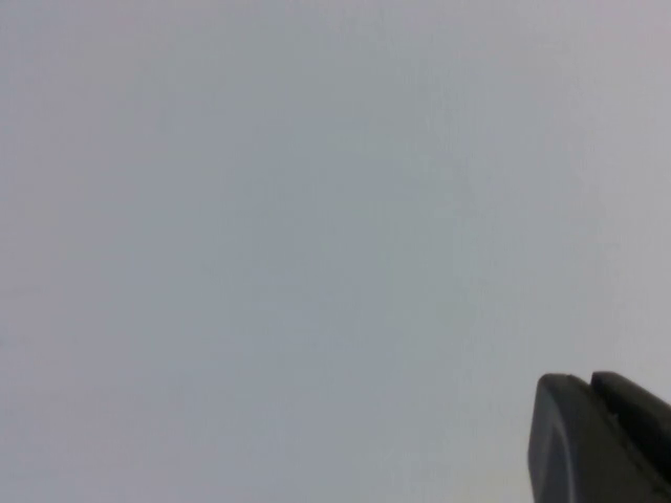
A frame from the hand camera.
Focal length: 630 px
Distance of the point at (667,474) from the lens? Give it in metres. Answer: I'd say 0.084 m.
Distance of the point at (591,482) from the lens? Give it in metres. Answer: I'd say 0.076 m.
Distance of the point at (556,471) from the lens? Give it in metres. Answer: I'd say 0.098 m.
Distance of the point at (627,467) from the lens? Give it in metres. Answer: I'd say 0.079 m.
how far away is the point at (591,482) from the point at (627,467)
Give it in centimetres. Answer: About 0.6 cm.
